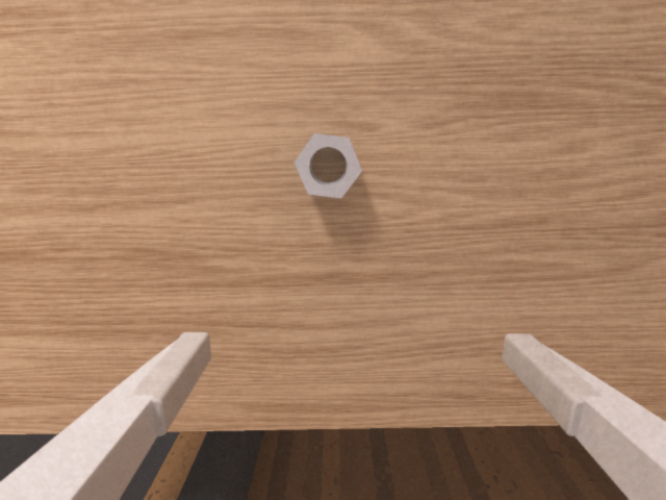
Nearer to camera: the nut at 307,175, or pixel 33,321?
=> the nut at 307,175
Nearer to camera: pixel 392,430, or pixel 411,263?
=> pixel 411,263
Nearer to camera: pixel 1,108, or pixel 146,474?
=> pixel 1,108
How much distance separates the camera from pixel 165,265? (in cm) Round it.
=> 21cm
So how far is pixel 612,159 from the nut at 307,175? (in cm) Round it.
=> 18cm
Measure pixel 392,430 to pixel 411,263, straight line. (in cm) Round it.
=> 54cm
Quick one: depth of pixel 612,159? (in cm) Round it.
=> 19cm
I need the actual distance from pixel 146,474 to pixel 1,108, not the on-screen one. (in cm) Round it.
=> 183cm
